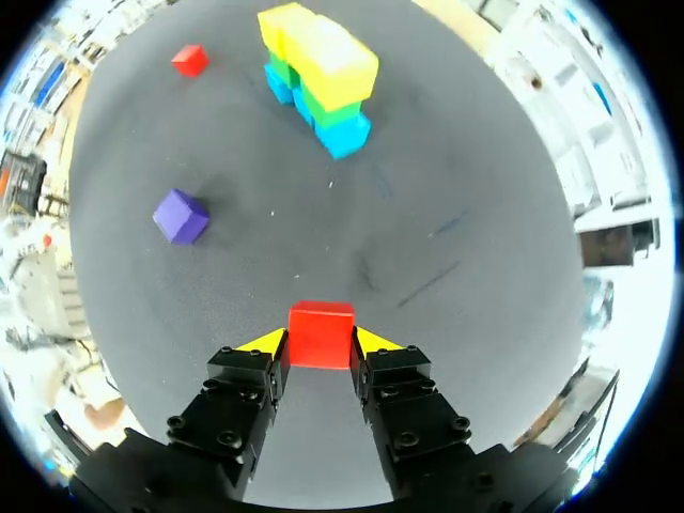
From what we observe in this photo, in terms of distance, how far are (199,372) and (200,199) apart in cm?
15.5

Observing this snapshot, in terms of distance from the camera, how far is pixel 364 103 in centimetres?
17.5

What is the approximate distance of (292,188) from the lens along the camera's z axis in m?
0.169

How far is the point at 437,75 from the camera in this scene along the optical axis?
180 mm

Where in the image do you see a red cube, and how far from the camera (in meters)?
(321, 326), 0.102 meters

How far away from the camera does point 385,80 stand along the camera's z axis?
177 millimetres

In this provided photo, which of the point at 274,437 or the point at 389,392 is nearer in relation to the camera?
the point at 389,392

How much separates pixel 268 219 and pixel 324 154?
2.69 inches

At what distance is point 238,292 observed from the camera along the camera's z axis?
0.539 ft

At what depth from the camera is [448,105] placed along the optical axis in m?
0.177

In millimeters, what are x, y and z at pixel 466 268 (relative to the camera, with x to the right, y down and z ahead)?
(121, 17, 170)

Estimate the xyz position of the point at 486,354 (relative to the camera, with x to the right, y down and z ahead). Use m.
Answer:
(0.159, 0.106, 0.167)

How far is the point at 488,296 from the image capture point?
17.0 cm

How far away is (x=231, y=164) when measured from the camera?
0.169 meters

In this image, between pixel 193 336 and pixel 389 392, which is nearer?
pixel 389 392

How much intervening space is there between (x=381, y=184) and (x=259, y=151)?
10.4cm

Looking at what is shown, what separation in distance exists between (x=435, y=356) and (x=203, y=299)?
8.00 inches
